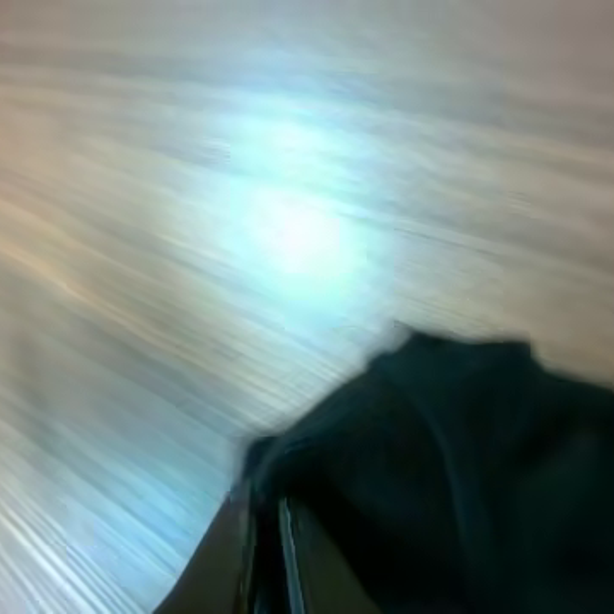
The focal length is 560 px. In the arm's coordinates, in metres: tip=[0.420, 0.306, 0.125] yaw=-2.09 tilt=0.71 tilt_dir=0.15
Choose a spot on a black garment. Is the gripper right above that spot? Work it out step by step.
Black garment: at (514, 488)
Going straight down, the gripper lands at: (442, 433)
Offset right in the image: about 0.024 m
Offset up in the image: about -0.018 m
Image right, in the arm's axes = (cos(yaw), sin(yaw)) = (cos(-2.09), sin(-2.09)) = (-0.496, -0.868)
Image up, in the arm's axes = (-sin(yaw), cos(yaw)) = (0.868, -0.496)
Move = offset right * image right + offset up * image up = 0.024 * (-0.496, -0.868) + (-0.018) * (0.868, -0.496) = (-0.028, -0.012) m
Goal = tip + move = (0.420, 0.306) + (-0.028, -0.012) = (0.392, 0.294) m
Distance to move = sqrt((-0.028)^2 + (-0.012)^2) = 0.030 m
Lined up (within 0.02 m)? 0.030 >= 0.02, so no
